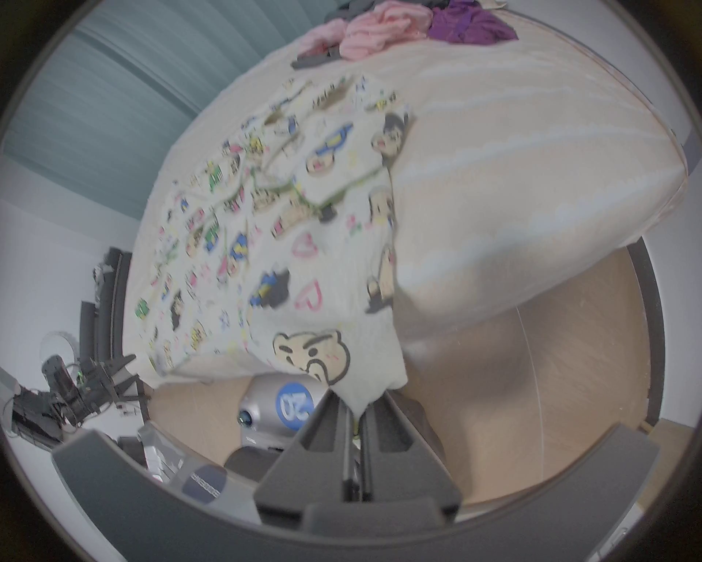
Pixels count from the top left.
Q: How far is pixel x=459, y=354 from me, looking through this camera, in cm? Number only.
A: 44.6
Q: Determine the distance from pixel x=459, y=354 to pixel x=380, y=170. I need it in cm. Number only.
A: 49.5
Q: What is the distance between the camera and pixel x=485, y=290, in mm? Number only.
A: 121
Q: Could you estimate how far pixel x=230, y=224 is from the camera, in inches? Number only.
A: 8.5
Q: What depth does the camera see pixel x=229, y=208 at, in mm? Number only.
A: 230
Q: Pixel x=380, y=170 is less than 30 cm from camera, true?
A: Yes
